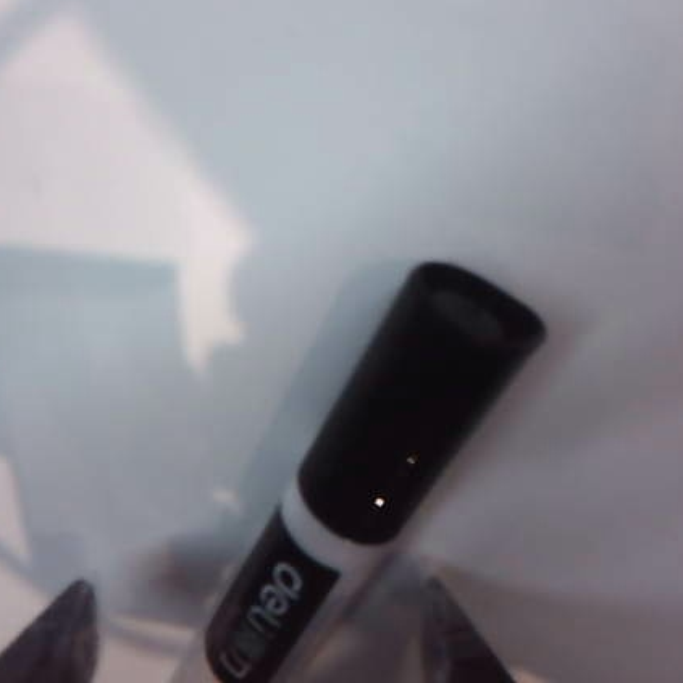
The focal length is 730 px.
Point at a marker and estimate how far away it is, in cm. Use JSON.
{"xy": [454, 339], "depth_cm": 7.5}
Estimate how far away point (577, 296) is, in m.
0.083
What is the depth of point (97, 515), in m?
0.113
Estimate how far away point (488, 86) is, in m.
0.076
